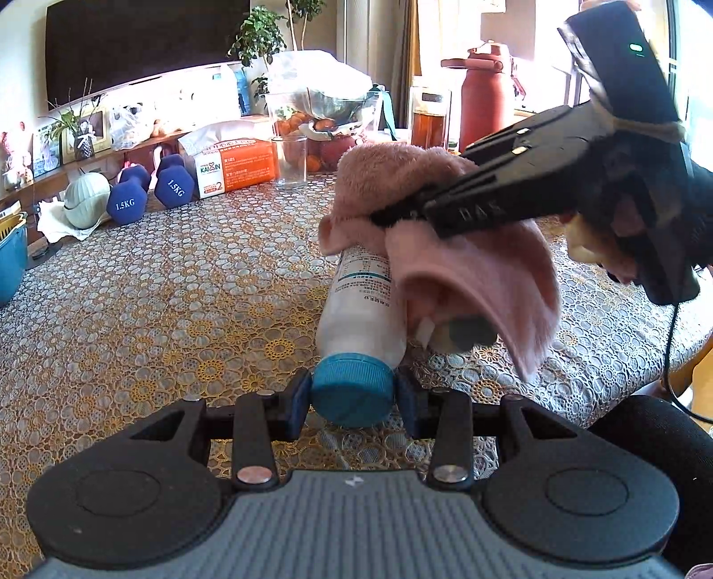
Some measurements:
point [238, 45] range from camera (centimeters) ... 127.0
distance from point [288, 335] to point [345, 450] (centimeters) ... 9.6
point [124, 149] distance from lens (centimeters) ... 120.5
farthest of point [288, 335] and point [345, 450] ... point [288, 335]
point [239, 358] distance to camera (centimeters) ... 20.7
point [185, 410]-point [309, 466] closer to camera ... point [185, 410]
line length point [124, 149] to point [185, 410] (centimeters) ... 170.1
